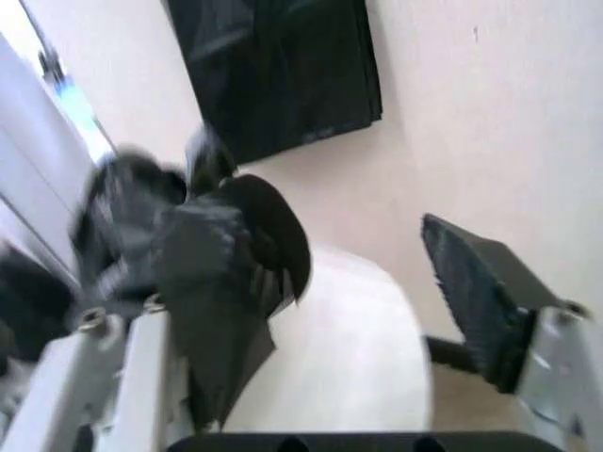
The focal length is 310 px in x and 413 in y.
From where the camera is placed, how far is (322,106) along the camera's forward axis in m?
0.349

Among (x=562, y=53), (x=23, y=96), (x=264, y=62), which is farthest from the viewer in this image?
(x=23, y=96)

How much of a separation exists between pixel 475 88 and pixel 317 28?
16.7 centimetres

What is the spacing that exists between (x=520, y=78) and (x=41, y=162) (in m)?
1.321

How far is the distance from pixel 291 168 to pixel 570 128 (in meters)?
0.341

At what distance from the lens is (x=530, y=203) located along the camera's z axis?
0.338 m

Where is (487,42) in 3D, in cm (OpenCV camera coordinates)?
(18.0, -12.9, 28.4)

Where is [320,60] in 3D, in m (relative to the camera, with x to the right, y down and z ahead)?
(0.026, -0.132, 0.324)

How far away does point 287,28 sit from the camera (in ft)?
1.038

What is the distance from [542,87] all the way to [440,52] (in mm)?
94

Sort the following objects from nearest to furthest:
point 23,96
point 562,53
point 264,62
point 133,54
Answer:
point 562,53
point 264,62
point 133,54
point 23,96

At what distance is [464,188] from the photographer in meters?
0.370

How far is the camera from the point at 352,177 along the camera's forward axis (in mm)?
446

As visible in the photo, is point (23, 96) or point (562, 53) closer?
point (562, 53)

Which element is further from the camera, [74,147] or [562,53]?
[74,147]

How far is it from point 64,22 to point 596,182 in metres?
0.780

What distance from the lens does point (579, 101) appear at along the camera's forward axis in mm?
272

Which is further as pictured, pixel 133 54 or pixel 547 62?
pixel 133 54

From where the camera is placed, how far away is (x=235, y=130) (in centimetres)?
39.8

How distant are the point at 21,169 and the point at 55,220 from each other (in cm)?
15.3

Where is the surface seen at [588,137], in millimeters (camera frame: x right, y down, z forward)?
(273, -62, 282)

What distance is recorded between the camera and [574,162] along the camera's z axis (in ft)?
0.974

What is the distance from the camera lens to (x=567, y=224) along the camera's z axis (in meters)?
0.328
